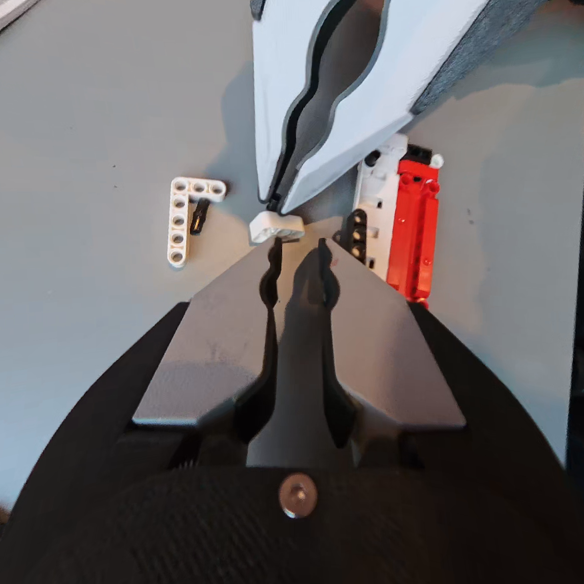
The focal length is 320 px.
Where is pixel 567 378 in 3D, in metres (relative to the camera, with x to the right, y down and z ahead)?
(0.160, 0.049, 0.186)

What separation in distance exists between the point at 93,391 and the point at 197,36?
0.567ft

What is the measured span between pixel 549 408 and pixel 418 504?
184 mm

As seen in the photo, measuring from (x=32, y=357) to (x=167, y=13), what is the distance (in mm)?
171

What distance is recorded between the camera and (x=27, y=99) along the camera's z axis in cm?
13.7

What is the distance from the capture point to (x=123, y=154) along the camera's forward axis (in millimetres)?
144

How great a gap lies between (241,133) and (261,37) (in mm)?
55

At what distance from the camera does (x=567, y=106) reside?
209 millimetres

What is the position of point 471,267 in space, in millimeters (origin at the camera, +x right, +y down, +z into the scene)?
(103, -14, 180)

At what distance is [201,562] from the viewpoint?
0.152 feet

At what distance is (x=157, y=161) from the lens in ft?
0.483

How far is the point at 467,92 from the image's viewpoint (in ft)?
0.626

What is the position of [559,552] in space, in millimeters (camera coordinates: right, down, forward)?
(39, 38, 49)

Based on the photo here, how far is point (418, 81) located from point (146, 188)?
0.389 feet

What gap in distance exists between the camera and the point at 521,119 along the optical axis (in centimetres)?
19.9

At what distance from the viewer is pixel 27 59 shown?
0.455ft

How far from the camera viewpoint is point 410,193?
0.170 metres
